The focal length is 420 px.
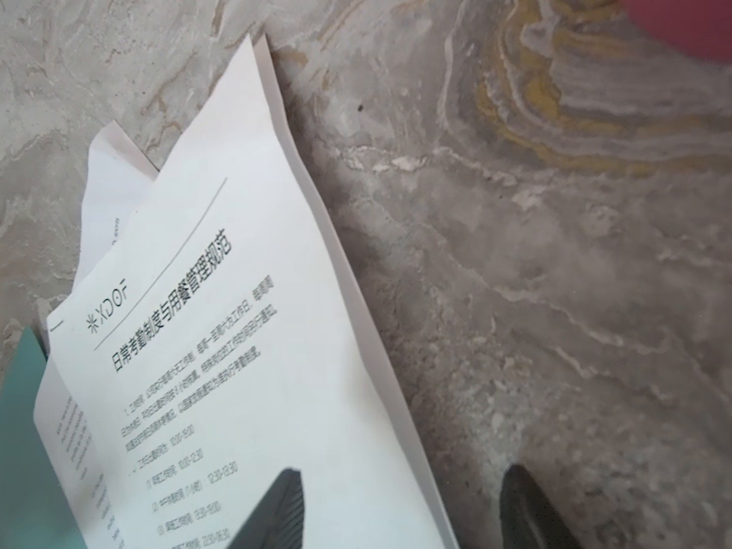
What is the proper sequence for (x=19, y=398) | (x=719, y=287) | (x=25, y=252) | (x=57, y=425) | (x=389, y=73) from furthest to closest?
1. (x=19, y=398)
2. (x=25, y=252)
3. (x=57, y=425)
4. (x=389, y=73)
5. (x=719, y=287)

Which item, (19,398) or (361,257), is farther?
(19,398)

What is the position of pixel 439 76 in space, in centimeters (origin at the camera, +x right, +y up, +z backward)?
(1.8, 4.6, -10.0)

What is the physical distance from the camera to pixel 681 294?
0.07 m

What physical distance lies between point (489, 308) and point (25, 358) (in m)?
0.35

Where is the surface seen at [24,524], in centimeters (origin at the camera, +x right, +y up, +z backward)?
(-25.1, -17.3, -34.5)

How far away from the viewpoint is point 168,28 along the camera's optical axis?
0.17 metres

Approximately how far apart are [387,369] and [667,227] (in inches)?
2.90

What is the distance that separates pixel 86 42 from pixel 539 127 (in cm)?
24.1

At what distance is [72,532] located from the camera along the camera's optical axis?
0.28 meters

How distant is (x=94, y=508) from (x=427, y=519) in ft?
0.75

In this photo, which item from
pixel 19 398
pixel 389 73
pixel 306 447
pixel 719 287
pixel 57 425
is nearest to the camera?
pixel 719 287

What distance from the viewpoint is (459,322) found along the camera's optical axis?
10.3 cm

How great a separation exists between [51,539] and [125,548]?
0.12m

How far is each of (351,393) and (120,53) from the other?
0.18 metres

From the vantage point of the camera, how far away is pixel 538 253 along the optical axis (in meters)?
0.09

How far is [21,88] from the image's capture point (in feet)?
0.95

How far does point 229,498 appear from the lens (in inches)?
6.73

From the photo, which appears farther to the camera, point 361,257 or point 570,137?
point 361,257

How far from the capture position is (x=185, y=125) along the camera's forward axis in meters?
0.17

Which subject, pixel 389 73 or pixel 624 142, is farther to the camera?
pixel 389 73

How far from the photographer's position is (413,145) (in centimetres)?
10.7

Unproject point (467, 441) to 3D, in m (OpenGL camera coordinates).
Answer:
(0.025, -0.038, -0.104)
